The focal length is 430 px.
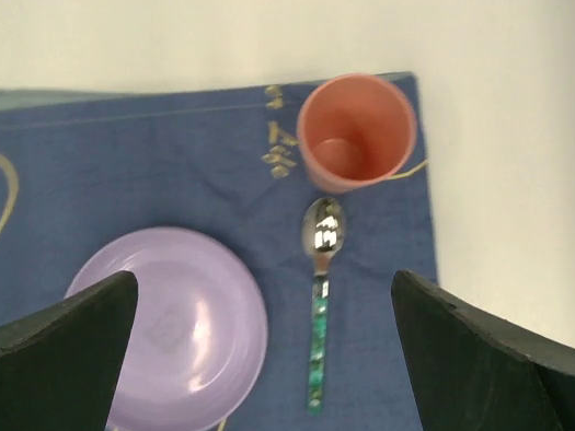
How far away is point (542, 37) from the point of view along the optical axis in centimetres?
48.0

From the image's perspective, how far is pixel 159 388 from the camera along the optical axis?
16.57 inches

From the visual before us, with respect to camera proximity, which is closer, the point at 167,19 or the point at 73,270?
the point at 73,270

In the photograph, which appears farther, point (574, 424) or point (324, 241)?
point (324, 241)

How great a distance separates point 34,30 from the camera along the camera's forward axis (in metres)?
0.469

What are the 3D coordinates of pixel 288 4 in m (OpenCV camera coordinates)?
(0.001, -0.235, 0.478)

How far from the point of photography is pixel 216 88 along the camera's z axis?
0.464m

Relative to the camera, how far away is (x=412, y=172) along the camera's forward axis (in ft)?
1.489

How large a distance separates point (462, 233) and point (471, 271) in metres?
0.040

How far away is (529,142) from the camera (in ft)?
1.521

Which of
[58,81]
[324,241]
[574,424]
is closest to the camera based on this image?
[574,424]

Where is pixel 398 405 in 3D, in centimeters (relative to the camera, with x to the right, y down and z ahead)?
(11.0, 18.9, 42.5)

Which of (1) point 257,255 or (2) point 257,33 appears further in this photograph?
(2) point 257,33

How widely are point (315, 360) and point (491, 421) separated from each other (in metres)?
0.356

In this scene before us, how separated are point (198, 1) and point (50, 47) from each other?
17.3 centimetres

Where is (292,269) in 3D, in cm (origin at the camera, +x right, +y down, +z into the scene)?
(0.5, 5.5, 43.8)

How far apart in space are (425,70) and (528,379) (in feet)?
1.479

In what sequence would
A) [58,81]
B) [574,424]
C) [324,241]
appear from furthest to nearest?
[58,81] > [324,241] > [574,424]

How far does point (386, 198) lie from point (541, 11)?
279mm

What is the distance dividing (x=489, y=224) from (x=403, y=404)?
20.3cm

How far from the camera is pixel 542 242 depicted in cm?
45.2

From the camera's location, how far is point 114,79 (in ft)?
1.521

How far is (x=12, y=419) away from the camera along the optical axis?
0.076 m
